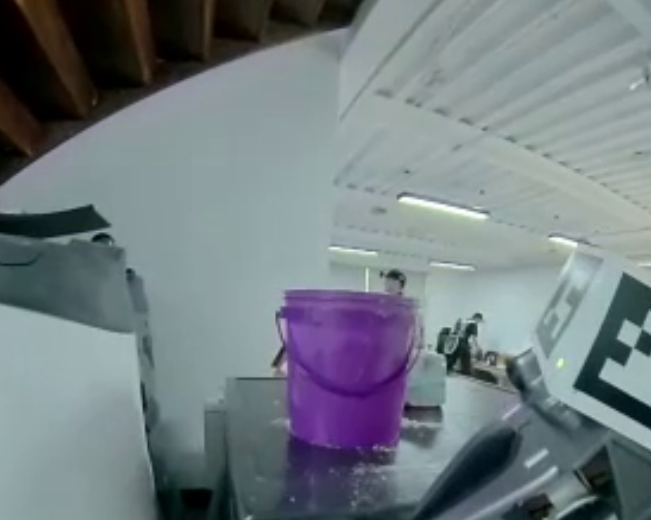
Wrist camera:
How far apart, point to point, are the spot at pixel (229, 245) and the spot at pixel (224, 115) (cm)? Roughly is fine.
about 60 centimeters

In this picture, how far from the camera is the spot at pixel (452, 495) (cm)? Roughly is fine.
about 17 centimeters

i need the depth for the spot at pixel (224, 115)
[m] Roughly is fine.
about 1.63 meters

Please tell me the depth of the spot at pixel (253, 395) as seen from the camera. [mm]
about 547 millimeters

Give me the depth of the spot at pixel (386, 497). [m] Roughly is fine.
about 0.23 meters

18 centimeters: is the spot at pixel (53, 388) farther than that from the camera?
yes

